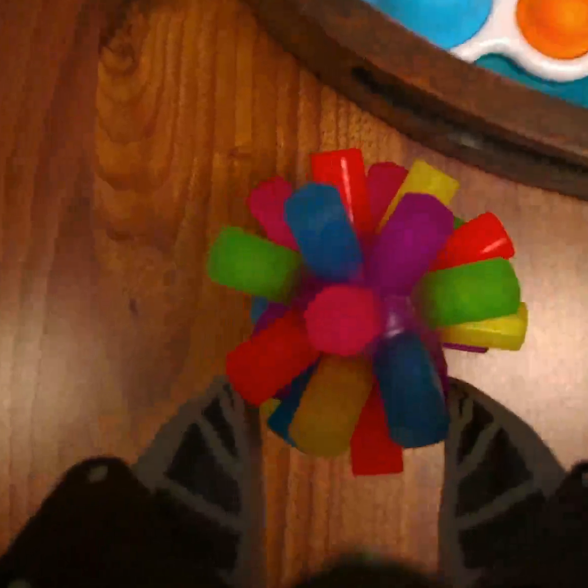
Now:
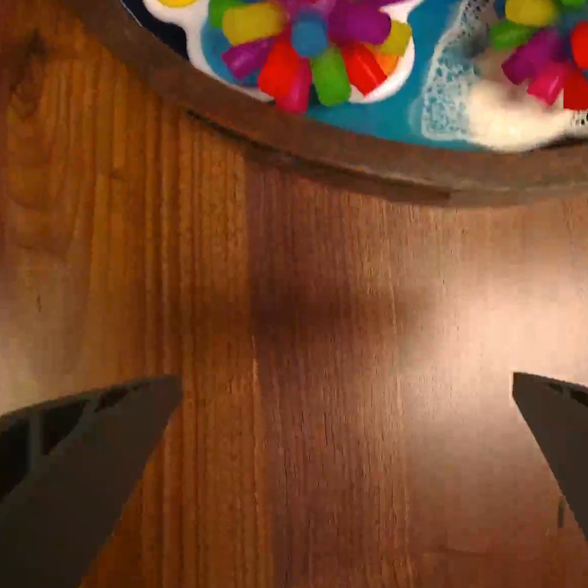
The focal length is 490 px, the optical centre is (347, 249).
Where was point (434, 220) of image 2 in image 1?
out of view
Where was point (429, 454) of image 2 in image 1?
out of view
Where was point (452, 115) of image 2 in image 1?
out of view
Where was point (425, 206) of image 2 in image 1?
out of view
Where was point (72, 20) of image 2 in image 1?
out of view
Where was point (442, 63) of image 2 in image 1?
out of view
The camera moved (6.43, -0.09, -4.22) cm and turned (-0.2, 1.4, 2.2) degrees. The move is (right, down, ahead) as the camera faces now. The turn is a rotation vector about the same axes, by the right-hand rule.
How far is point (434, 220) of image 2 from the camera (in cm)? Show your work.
In image 1: out of view, so can't triangulate
Estimated depth ≈ 23.2 cm
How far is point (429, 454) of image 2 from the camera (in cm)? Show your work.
In image 1: out of view, so can't triangulate
Estimated depth ≈ 22.7 cm
